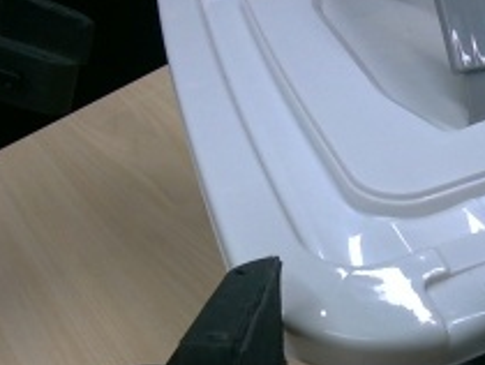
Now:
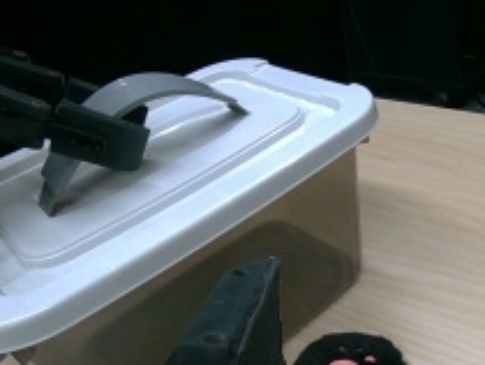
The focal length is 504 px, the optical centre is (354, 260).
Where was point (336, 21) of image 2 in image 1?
out of view
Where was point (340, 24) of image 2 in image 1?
out of view
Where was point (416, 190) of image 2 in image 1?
out of view
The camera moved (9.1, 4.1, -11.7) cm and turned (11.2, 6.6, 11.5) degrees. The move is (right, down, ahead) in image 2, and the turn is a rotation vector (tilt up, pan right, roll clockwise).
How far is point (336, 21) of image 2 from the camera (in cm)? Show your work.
Match in image 1: out of view, so can't triangulate
Depth ≈ 172.9 cm
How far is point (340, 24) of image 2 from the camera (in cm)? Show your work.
Match in image 1: out of view, so can't triangulate
Depth ≈ 173.8 cm
